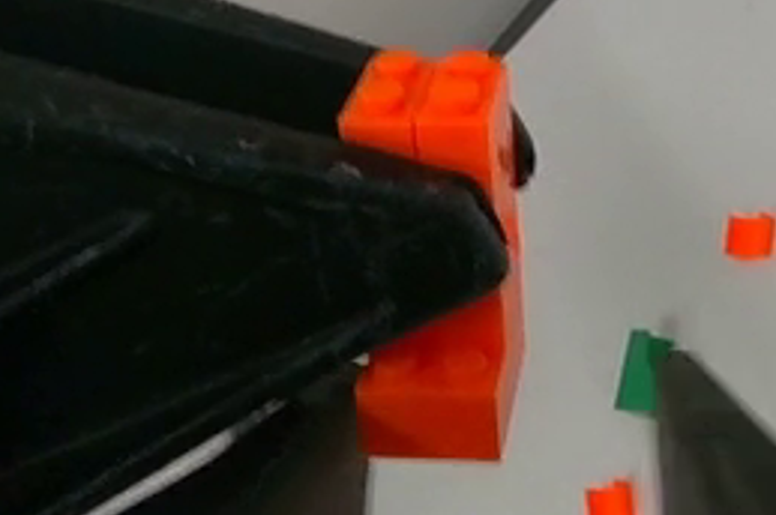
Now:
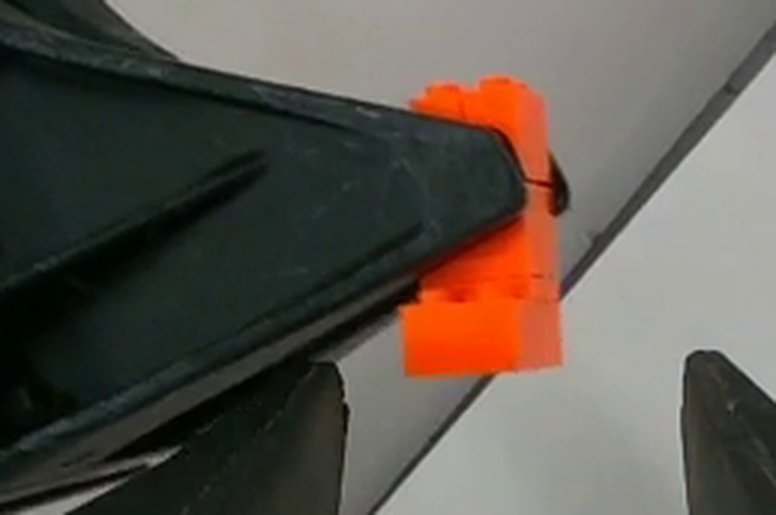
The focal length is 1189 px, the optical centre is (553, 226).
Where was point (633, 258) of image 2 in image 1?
out of view
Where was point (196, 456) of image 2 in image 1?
on the gripper
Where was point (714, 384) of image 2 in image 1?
on the gripper
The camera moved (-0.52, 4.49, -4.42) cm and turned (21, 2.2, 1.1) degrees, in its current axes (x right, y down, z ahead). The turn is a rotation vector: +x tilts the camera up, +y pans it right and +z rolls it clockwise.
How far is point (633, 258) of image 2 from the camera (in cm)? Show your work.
Same point in image 1: out of view, so can't triangulate
Depth ~ 60.9 cm
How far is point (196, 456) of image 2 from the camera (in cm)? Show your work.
Same point in image 1: it moves with the camera, so can't triangulate
Depth ~ 10.7 cm
